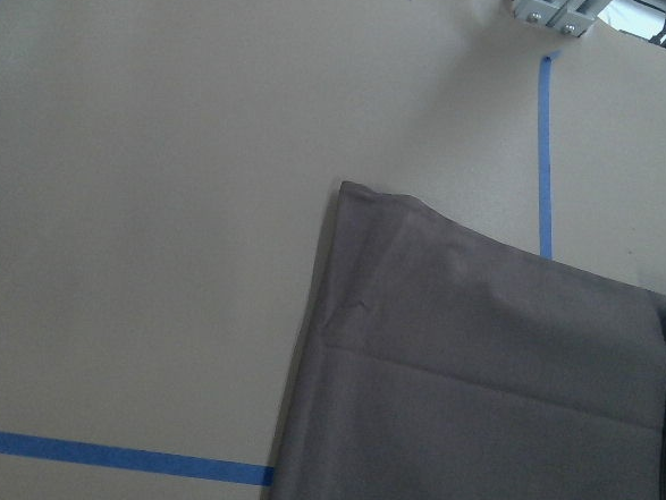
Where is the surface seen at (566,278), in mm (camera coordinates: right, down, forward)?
(169, 21, 382)

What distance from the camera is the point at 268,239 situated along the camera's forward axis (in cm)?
33.3

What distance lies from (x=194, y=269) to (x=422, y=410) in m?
0.163

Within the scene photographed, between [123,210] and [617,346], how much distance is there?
34.5cm

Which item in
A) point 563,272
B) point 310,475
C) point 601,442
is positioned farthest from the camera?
point 563,272

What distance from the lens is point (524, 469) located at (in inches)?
12.88

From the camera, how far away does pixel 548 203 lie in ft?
1.311

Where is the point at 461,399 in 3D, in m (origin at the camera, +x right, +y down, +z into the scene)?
(0.081, 0.094, 0.331)

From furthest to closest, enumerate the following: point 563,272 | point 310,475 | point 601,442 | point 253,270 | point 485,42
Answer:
1. point 485,42
2. point 563,272
3. point 601,442
4. point 253,270
5. point 310,475

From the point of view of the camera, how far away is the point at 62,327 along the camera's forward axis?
286 mm

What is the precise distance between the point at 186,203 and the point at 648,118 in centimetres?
39.2

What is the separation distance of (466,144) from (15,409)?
0.335 meters

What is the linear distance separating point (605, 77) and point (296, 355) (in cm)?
36.2

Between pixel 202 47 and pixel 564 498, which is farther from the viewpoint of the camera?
pixel 202 47

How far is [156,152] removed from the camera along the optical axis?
1.088 feet

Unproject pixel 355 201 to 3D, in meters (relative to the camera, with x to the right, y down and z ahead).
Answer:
(0.015, -0.033, 0.357)

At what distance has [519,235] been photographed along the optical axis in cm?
38.4

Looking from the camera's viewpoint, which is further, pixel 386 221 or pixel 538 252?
pixel 538 252

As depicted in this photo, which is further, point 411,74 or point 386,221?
point 411,74

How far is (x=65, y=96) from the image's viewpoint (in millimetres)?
327

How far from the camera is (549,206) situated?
15.69 inches

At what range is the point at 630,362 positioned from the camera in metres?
0.372

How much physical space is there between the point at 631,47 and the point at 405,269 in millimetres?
320
